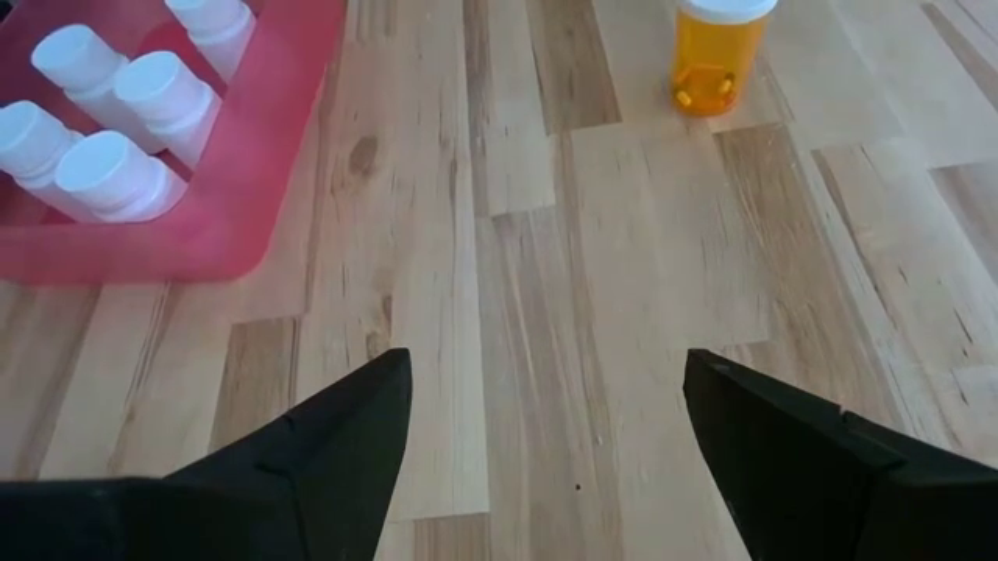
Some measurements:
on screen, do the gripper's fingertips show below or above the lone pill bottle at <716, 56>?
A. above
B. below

B

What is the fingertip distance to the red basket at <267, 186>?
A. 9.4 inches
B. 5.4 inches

A

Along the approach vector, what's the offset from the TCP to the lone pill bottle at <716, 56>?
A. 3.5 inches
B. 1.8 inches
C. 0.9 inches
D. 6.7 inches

D

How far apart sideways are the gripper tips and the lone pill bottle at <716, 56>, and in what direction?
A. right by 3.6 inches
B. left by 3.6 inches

A

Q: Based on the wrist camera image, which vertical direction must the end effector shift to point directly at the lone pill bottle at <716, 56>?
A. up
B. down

A

